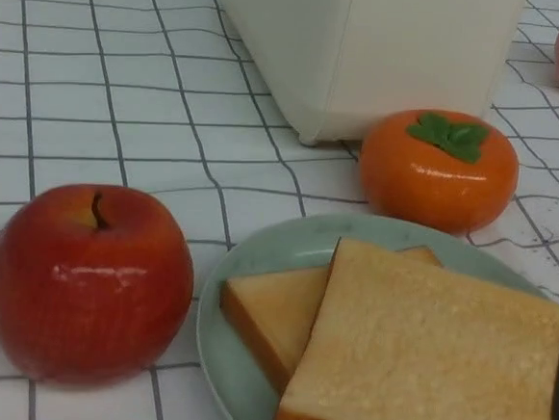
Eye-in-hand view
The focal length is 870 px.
To push the red apple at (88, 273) away from the orange persimmon, which side of the red apple does my hand go on, left or right, from the camera's view?
A. right
B. left
A
True or false: from the camera, it is false that the orange persimmon is left of the red apple?
A. false
B. true
B
